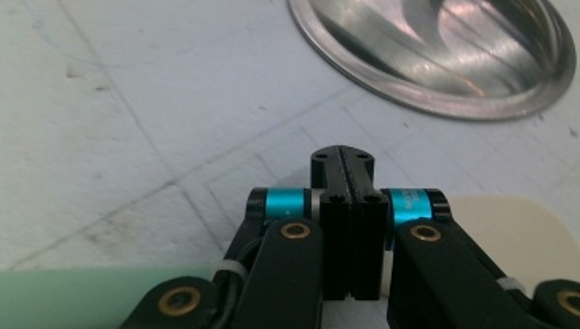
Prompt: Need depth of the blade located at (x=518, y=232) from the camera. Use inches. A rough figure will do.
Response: Close to 4 inches.

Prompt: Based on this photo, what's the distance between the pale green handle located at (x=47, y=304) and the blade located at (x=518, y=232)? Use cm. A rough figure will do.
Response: That's roughly 14 centimetres.

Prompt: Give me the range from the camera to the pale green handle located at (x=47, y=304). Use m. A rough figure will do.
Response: It's about 0.09 metres away.

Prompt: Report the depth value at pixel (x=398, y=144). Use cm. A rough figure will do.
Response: Roughly 13 centimetres.

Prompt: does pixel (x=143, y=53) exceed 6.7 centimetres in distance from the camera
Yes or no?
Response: yes

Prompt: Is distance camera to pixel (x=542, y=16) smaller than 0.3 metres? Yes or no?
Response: yes

